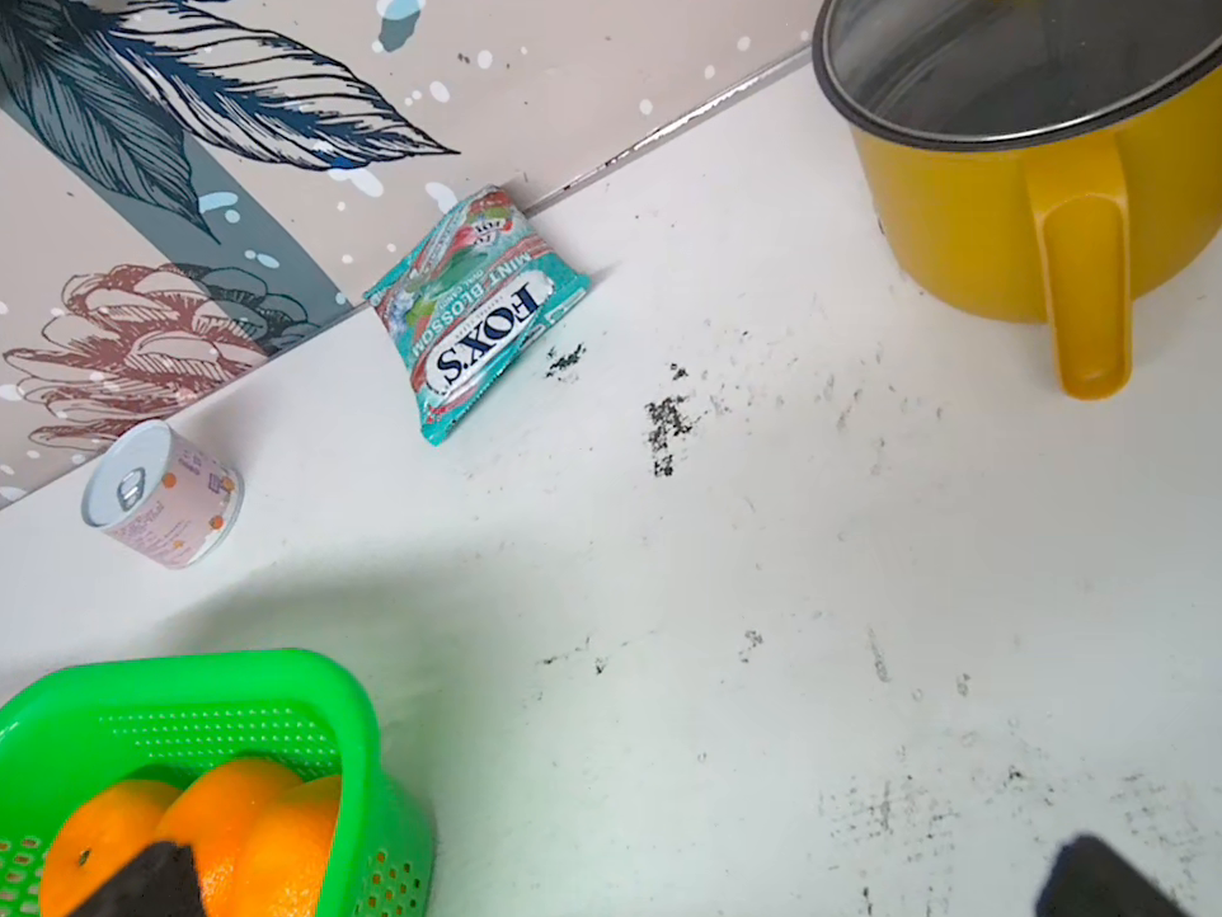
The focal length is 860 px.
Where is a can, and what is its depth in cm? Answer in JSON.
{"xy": [165, 490], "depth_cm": 54.3}
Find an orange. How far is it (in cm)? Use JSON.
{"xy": [285, 856], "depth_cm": 33.6}
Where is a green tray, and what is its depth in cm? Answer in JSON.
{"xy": [158, 718], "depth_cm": 41.2}
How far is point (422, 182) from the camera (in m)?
0.636
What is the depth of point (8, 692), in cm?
59.4
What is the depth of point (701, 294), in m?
0.504
